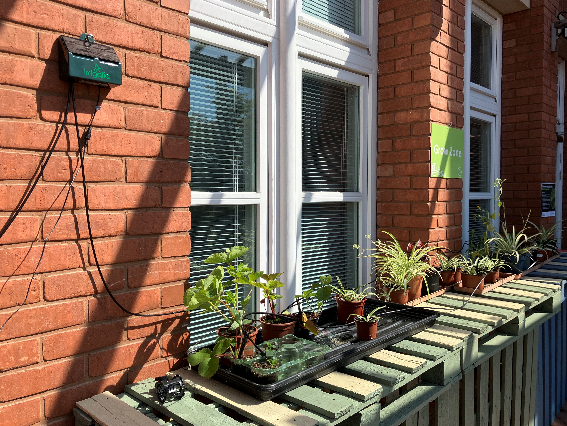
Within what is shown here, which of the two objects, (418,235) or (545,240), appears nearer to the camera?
(418,235)

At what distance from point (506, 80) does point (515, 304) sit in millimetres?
2438

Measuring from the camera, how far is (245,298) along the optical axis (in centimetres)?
167

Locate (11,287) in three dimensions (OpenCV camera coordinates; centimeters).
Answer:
(-75, 21, 121)

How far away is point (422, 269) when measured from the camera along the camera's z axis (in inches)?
97.6

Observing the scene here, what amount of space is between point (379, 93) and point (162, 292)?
198 centimetres

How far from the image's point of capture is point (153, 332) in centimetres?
154

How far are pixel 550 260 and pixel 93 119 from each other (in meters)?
3.69

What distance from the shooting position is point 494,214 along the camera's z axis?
3.46m

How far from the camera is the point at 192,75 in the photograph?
188cm

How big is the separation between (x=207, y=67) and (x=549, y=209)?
360 centimetres

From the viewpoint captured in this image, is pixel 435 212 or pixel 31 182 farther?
pixel 435 212

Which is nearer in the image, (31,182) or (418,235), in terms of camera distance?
(31,182)

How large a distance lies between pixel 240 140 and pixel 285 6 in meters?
0.75

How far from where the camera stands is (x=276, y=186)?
223cm

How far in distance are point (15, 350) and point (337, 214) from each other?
5.95 ft

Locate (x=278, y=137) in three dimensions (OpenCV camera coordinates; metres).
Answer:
(-0.03, -0.39, 2.23)

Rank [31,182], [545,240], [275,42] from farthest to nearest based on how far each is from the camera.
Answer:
[545,240] > [275,42] > [31,182]

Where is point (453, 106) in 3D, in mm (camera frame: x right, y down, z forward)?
(1136, -710, 2896)

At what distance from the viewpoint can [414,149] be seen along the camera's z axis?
270 centimetres

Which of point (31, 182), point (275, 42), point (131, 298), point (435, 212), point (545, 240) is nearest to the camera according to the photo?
point (31, 182)

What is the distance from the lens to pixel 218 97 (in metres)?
1.99

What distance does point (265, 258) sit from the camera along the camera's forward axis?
86.6 inches
